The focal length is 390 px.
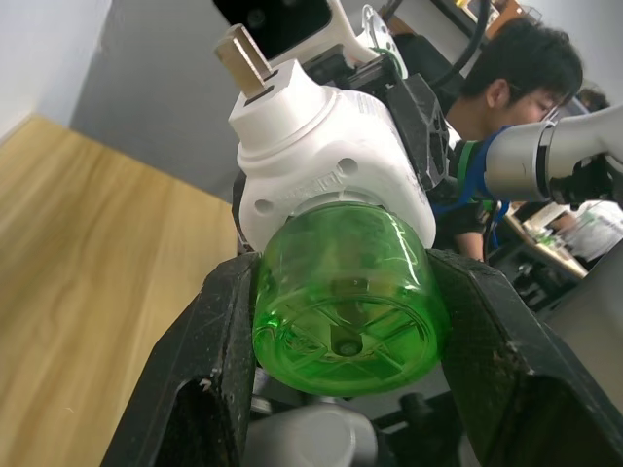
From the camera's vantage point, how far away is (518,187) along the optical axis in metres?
0.304

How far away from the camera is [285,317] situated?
3.06 inches

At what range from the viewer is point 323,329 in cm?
7.9

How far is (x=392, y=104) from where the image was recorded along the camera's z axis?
0.131 metres

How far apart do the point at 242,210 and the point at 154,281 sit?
1.063ft

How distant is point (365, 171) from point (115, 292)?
33.3cm

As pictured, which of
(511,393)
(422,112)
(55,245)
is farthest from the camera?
(55,245)

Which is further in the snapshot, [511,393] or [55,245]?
[55,245]

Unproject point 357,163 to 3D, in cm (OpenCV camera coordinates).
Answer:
(1.2, -1.7, 9.7)

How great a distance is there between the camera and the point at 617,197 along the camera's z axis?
260 millimetres

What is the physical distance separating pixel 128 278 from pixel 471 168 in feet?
1.099

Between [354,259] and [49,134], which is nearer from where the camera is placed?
[354,259]

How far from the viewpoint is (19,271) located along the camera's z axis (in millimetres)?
316

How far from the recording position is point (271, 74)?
0.337ft

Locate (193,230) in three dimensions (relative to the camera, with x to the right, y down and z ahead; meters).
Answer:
(-0.150, -0.002, 0.490)

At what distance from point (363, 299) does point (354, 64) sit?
0.123 meters

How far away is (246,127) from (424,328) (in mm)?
63

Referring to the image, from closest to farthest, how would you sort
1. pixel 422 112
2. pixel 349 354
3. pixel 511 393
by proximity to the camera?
pixel 511 393 < pixel 349 354 < pixel 422 112

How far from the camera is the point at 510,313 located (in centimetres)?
6.5

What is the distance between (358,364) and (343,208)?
0.116 feet

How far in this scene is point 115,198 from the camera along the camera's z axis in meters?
0.442

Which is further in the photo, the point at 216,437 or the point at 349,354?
the point at 349,354

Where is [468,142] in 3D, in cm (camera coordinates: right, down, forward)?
(13.8, -7.8, 33.5)
